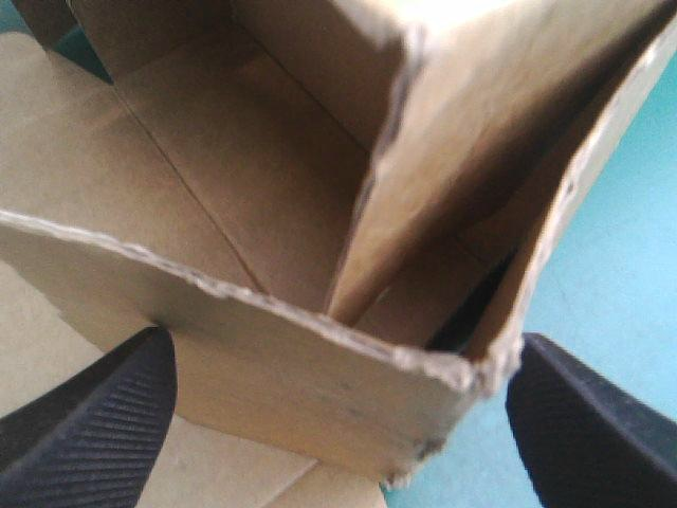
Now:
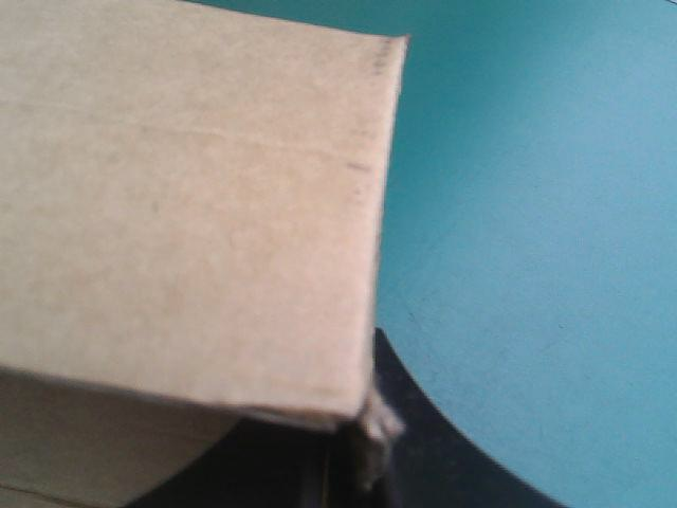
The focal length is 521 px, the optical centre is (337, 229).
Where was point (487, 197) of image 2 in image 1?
[668, 221]
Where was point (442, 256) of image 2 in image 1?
[609, 263]
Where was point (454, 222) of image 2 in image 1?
[628, 235]
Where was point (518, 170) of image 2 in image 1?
out of view
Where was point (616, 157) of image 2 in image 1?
out of view
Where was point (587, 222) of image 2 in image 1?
out of view
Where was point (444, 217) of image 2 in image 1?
[619, 227]
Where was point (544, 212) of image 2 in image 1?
out of view
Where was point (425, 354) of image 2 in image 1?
[572, 346]
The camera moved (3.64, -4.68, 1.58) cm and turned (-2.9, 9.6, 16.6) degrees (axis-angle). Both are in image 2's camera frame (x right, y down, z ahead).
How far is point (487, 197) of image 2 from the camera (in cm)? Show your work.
Same point in image 1: (668, 221)
Lens distortion: small
Corrected for the turn = (668, 221) rotated by (2.9, -9.6, -16.6) degrees = (541, 122)
Shift in y = 122 − 197 = -75 px
Pixels from centre = 122 − 229 = -107 px
Depth = (focal length × move down − pixels from centre × move ahead) / shift = (521 × (-4.68) − (-107) × 1.58) / (-75) = (-2438.28 − (-169.06)) / (-75) = -2269.22 / (-75) = 30.3 cm
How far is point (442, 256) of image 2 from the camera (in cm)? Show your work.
Same point in image 1: (609, 263)
Lens distortion: small
Corrected for the turn = (609, 263) rotated by (2.9, -9.6, -16.6) degrees = (502, 174)
Shift in y = 174 − 256 = -82 px
Pixels from centre = 174 − 229 = -55 px
Depth = (focal length × move down − pixels from centre × move ahead) / shift = (521 × (-4.68) − (-55) × 1.58) / (-82) = (-2438.28 − (-86.9)) / (-82) = -2351.38 / (-82) = 28.7 cm
